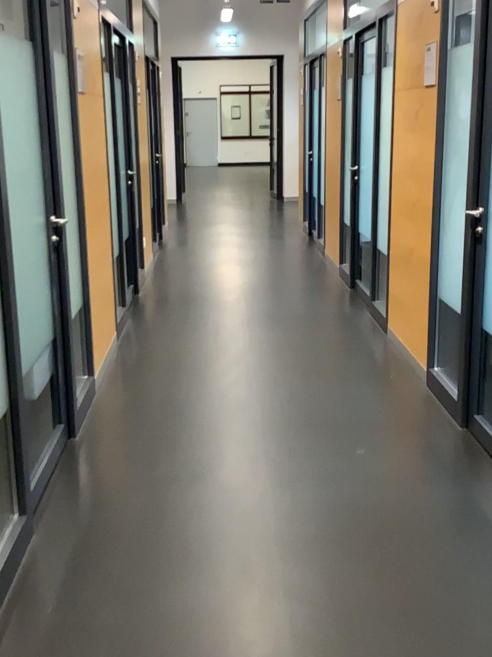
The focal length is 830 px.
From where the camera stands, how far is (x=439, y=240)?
427 cm

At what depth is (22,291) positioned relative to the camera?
3065 mm

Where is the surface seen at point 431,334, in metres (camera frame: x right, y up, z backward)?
(0.98, -0.03, -4.43)

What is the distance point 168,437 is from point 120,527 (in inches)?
34.7

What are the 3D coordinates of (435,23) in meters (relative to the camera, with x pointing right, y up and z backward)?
(0.95, 1.52, -4.15)

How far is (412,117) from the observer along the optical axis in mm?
4546

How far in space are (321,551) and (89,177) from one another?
2346 millimetres

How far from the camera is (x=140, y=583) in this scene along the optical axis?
266 centimetres

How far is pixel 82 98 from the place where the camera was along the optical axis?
13.4 feet

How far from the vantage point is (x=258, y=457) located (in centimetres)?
363

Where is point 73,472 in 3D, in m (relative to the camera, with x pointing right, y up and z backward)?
(-0.72, -0.60, -3.51)

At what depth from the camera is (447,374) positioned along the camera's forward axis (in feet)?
13.6

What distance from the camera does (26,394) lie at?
299 centimetres

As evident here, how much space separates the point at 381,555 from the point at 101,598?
0.93m

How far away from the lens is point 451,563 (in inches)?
108
